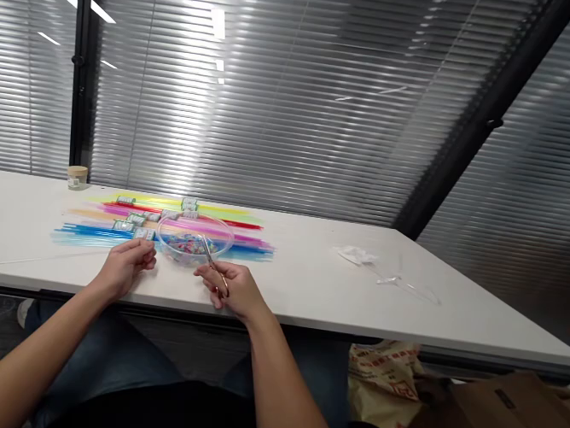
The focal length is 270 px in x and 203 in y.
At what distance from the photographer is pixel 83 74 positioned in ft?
1.799

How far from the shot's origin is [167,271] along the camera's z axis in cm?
43.8

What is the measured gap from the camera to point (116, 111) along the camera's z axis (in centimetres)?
68.8

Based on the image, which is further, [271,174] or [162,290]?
[271,174]

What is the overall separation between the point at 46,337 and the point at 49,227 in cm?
29.2

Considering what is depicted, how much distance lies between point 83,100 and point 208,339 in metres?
1.246

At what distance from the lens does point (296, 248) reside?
654 mm

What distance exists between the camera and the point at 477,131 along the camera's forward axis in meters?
0.939

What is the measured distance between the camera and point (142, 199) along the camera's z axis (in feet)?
2.120

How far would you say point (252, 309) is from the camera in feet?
1.235

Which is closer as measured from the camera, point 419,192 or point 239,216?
point 239,216

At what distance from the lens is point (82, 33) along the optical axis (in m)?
0.489

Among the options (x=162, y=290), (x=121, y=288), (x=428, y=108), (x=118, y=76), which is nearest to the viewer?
(x=121, y=288)

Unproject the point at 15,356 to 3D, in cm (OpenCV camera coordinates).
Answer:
(-28.1, 20.7, 24.1)

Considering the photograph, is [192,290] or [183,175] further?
[183,175]

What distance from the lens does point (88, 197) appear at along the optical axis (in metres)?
0.572

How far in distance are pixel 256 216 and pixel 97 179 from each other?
1.926ft

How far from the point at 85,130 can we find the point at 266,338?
825 millimetres

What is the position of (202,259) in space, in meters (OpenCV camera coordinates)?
(-0.139, 0.105, 0.462)

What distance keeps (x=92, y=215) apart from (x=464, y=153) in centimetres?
106.3

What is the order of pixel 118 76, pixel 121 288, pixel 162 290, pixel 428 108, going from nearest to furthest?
pixel 121 288 → pixel 162 290 → pixel 118 76 → pixel 428 108

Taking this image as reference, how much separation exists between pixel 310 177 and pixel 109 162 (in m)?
0.687

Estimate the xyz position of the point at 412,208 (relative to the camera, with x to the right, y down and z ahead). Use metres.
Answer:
(0.403, -0.035, 1.097)
